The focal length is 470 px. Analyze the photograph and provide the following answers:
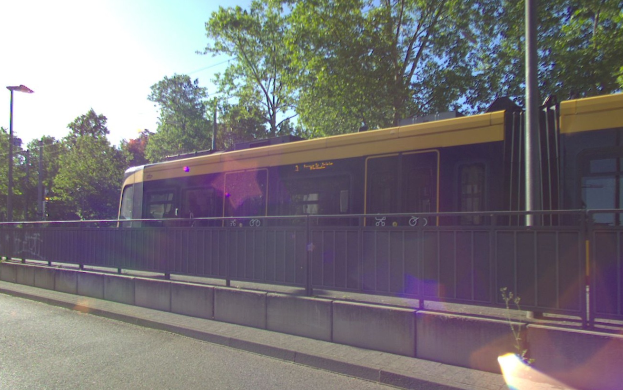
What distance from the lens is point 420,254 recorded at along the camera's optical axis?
4.88m

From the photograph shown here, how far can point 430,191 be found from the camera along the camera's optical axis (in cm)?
884

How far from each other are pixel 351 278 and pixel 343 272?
11cm

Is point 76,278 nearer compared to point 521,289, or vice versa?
point 521,289

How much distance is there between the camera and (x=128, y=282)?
7651 mm

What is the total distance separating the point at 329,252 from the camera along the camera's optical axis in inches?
219

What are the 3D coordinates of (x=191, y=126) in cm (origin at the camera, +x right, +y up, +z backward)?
(-1059, 583, -4121)

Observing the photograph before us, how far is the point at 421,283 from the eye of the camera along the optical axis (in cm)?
488

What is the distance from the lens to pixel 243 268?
6.36 meters

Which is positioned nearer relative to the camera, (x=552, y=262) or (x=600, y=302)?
(x=600, y=302)

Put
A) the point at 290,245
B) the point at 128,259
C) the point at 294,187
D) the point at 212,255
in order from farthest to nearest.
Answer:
the point at 294,187
the point at 128,259
the point at 212,255
the point at 290,245

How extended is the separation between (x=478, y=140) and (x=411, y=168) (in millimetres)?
1232

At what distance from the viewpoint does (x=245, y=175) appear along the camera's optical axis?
11512 mm

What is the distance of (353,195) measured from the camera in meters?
9.76

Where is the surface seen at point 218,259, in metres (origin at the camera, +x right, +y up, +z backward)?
(-1.34, -0.88, -6.64)

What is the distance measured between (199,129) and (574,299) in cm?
3916

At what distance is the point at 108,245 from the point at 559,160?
767 centimetres

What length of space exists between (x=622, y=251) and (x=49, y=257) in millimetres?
10132

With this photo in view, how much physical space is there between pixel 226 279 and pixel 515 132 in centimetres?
528

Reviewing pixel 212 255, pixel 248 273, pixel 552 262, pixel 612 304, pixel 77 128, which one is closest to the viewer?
pixel 612 304

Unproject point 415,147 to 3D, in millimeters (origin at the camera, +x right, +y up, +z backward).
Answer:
(1916, 855, -9107)

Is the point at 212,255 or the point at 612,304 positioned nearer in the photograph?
the point at 612,304

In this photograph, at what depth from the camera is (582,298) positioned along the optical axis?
4.06 m
